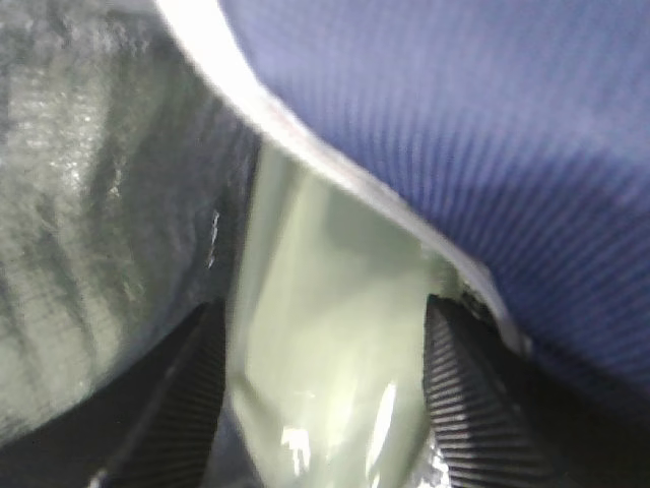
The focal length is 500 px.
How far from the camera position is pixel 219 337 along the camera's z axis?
109 mm

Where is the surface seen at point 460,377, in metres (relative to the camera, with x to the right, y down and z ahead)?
(0.024, 0.028, 0.091)

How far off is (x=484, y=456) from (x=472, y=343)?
0.020 m

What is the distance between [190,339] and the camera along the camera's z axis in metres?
0.095

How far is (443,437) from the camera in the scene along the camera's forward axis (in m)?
0.103

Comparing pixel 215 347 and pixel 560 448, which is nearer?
pixel 560 448

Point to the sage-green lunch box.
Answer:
[325,306]

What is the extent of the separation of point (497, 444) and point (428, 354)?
38mm

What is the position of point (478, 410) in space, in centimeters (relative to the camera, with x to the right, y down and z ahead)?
(2.5, 3.0, 8.2)

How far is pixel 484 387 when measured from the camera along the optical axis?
0.080m

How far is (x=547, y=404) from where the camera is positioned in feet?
0.246

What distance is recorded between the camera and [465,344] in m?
0.092

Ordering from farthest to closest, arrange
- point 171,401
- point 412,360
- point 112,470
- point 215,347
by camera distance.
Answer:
point 412,360 → point 215,347 → point 171,401 → point 112,470

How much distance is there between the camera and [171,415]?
8.0 cm

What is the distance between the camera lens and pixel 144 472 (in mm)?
68

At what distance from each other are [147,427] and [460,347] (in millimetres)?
55

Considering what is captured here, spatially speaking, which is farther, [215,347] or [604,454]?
[215,347]
